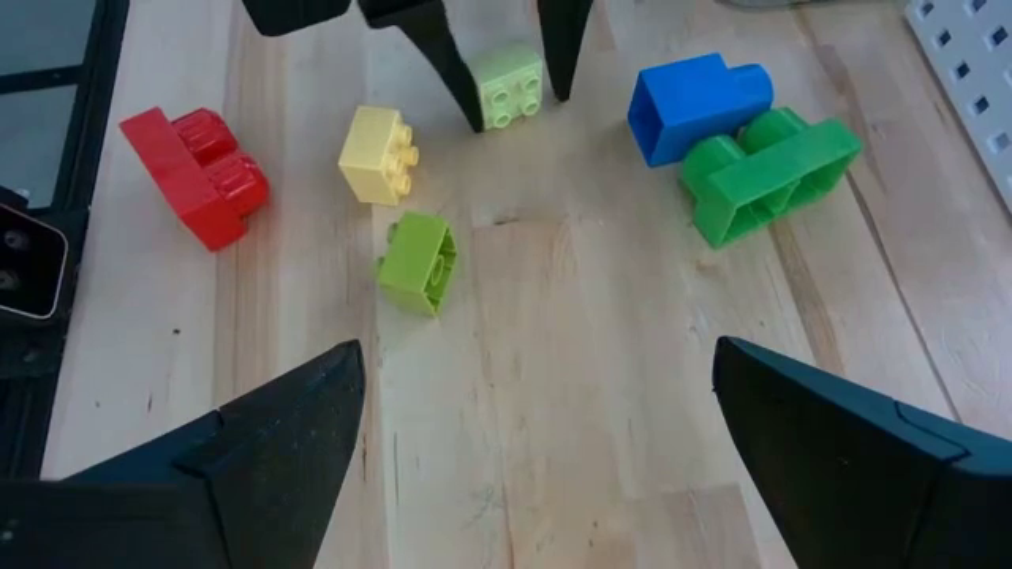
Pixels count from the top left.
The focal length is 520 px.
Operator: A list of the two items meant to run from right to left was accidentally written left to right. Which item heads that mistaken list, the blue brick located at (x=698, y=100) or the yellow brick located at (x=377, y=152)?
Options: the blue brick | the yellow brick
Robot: the yellow brick
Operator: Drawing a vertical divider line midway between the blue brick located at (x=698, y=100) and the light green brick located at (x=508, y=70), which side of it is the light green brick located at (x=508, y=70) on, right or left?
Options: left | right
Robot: left
